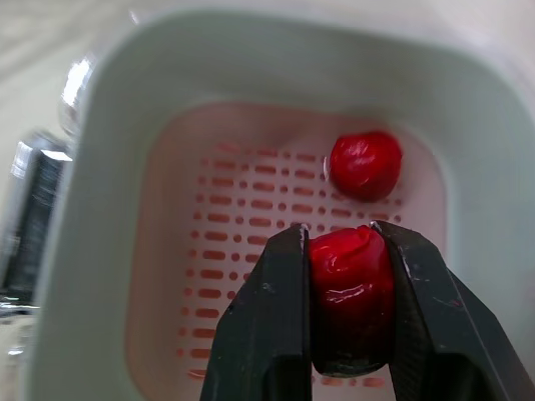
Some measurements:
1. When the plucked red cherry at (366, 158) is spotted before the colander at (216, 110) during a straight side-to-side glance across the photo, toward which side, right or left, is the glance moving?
Left
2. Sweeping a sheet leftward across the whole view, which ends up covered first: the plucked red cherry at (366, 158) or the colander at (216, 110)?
The plucked red cherry
